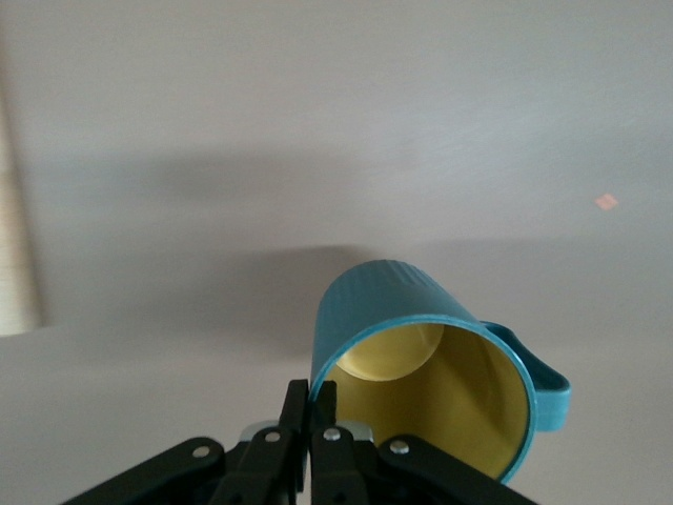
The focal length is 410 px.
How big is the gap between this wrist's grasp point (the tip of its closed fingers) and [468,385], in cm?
7.7

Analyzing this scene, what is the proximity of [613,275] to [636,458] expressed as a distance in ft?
0.53

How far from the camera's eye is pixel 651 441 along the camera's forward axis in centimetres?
32.8

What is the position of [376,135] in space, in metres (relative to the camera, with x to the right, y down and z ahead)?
(0.025, -0.080, 0.273)

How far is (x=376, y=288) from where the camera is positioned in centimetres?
17.6

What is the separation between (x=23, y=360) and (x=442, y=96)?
0.36m

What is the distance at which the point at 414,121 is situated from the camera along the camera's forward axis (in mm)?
272

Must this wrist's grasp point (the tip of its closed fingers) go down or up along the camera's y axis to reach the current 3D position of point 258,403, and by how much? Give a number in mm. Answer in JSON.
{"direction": "down", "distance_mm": 56}

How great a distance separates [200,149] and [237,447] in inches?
8.25

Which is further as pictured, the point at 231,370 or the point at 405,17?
the point at 231,370

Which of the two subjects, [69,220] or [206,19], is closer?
[206,19]

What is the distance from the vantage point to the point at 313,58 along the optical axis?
262 mm

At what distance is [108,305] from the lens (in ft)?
0.97

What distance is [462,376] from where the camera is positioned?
20.0 cm

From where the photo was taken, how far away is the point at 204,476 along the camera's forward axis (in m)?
0.10

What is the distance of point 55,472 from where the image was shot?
1.065ft

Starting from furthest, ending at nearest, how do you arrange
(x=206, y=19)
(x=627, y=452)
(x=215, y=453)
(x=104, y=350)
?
(x=627, y=452), (x=104, y=350), (x=206, y=19), (x=215, y=453)

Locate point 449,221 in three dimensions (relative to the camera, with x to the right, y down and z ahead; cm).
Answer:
(7.8, -2.3, 28.7)

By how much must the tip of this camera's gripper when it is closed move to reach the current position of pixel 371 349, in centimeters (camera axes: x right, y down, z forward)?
(3.0, -0.4, 7.2)

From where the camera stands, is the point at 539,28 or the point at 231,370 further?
the point at 231,370

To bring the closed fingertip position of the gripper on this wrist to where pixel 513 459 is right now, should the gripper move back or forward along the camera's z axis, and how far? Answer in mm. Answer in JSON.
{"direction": "back", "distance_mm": 19}

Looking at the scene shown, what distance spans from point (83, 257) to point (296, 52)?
20.5cm

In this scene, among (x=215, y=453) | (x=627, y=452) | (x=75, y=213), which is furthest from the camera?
(x=627, y=452)

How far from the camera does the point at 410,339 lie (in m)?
0.23

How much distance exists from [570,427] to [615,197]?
0.18m

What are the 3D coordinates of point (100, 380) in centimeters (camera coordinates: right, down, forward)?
(-18.2, 9.6, 30.8)

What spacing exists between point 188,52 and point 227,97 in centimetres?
3.7
